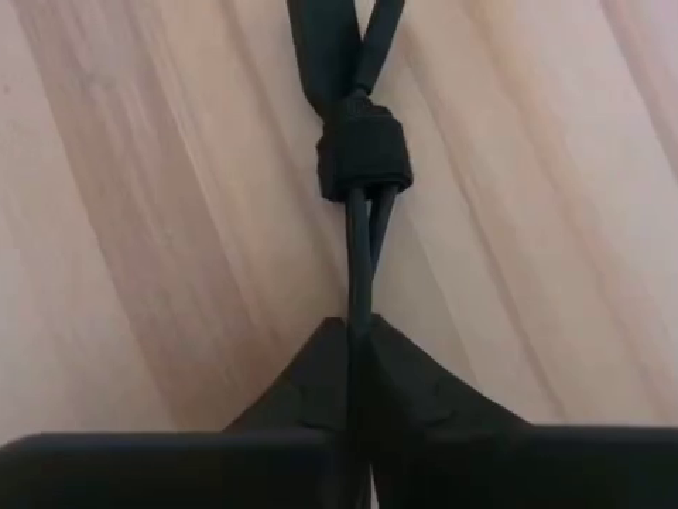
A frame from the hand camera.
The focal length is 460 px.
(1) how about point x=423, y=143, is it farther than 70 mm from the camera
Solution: Yes.
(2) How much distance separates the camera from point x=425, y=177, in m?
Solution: 0.111 m.
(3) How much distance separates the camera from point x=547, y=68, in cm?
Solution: 11.6 cm.
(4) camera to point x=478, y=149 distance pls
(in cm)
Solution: 11.3 cm.
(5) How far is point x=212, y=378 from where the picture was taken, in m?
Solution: 0.102 m.
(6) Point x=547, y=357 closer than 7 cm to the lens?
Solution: No.
